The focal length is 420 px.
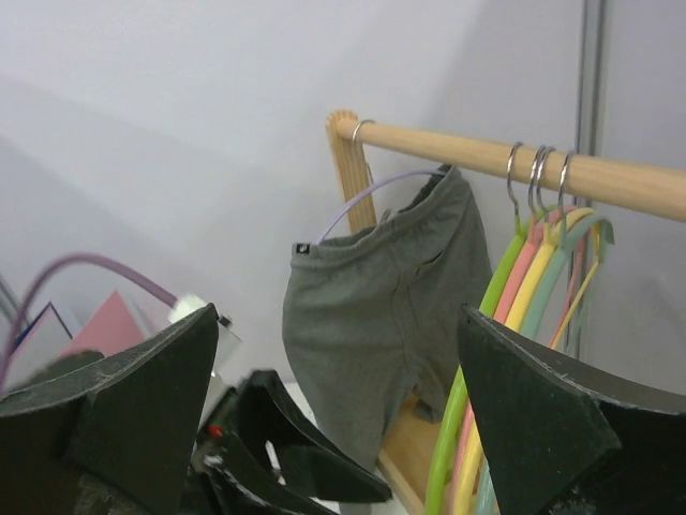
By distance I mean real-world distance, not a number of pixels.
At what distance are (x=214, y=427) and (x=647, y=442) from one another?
233 mm

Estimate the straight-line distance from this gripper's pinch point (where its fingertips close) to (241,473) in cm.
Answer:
13.3

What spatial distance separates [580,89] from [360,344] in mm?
503

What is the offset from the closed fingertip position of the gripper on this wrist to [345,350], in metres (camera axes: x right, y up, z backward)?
(0.009, -0.110, -0.448)

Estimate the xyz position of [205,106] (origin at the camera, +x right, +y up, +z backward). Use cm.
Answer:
(-22.7, 25.4, -69.9)

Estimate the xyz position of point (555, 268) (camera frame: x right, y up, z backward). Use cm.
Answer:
(16.4, -0.8, -31.9)

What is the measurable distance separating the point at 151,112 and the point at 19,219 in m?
0.389

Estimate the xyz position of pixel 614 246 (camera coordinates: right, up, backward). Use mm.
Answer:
(427, 19, -648)

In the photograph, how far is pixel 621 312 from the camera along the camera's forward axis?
659 mm

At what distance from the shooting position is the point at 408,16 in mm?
610

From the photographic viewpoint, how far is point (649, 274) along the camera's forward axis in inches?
22.13

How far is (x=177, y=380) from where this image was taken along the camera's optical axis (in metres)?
0.112

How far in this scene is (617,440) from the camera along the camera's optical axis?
6.2 centimetres

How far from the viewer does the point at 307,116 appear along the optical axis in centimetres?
69.3

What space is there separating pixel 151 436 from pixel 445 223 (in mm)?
598

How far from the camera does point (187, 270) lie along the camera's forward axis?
2.836 feet

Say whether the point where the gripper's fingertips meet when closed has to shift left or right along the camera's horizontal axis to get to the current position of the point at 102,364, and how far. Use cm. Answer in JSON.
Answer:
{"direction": "left", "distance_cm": 5.3}

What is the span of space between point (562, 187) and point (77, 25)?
2.452 feet

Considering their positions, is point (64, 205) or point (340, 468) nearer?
point (340, 468)

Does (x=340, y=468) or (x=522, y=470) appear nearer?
(x=522, y=470)

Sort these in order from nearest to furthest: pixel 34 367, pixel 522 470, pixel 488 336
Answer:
pixel 522 470
pixel 488 336
pixel 34 367

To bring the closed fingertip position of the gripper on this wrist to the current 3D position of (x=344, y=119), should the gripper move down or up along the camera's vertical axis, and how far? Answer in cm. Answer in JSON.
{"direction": "up", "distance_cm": 21.3}

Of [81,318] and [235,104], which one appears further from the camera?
[81,318]

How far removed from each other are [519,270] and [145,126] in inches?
26.25

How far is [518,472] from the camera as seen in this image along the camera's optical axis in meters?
0.098

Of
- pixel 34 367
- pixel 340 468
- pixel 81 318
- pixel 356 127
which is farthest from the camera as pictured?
pixel 81 318

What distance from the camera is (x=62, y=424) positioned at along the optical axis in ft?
0.218
